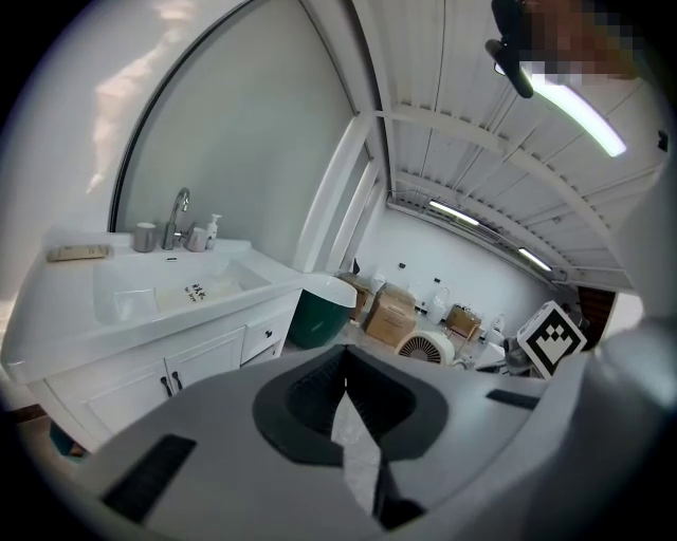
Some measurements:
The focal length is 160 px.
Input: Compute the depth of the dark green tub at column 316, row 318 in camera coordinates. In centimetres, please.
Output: I'd estimate 119.1 centimetres.
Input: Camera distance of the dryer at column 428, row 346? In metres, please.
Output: About 0.184 metres.
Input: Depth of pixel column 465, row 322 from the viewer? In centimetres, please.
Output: About 346.7 centimetres.
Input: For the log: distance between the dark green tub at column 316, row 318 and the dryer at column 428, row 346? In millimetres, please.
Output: About 1091 millimetres apart.
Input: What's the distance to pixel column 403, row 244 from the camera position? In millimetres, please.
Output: Depth: 4548 millimetres.
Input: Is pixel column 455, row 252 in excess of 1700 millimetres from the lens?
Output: yes
